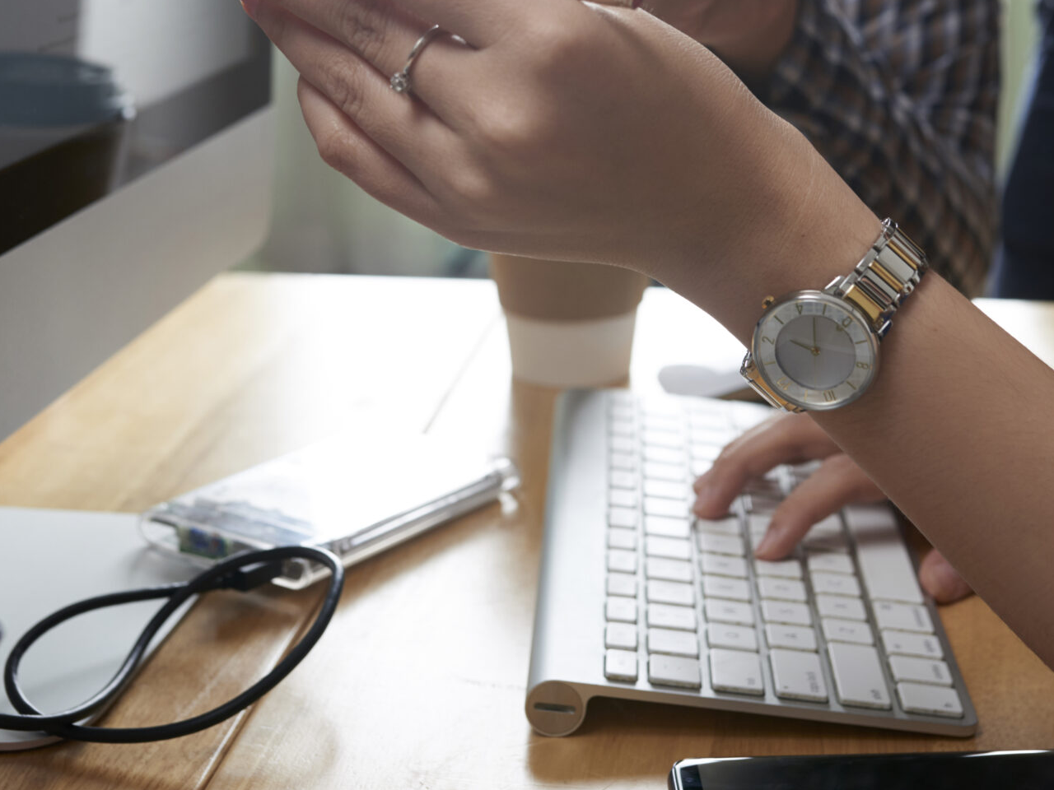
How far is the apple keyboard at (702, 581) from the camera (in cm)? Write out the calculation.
Edges: (525, 711), (975, 711)
Real size ~ 16.3 cm
Apparent size = 975 - 525 = 450 px
Focal length ~ 2050 px
Depth = focal length * real size / apparent size = 2050 * 16.3 / 450 = 74.3 cm
